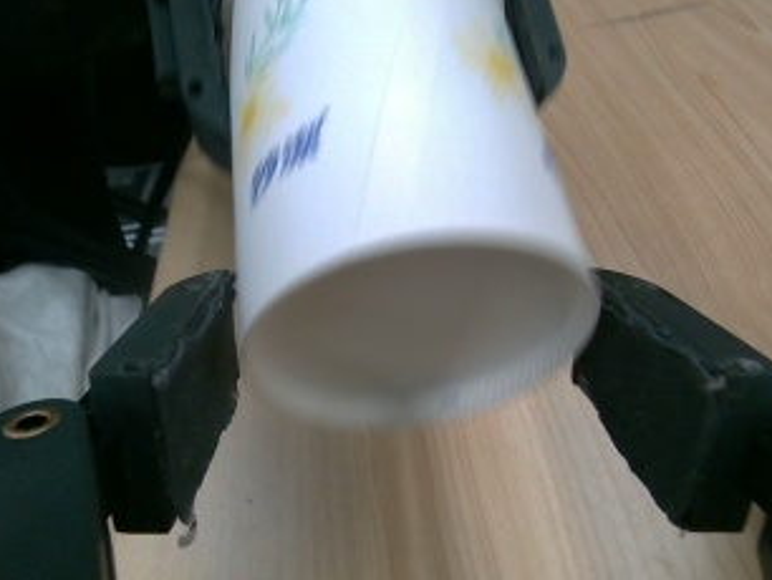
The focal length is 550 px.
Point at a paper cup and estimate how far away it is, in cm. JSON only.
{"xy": [417, 283], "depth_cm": 8.5}
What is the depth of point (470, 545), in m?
0.195
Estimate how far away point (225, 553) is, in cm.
20.9
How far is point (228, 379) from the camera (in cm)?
8.6
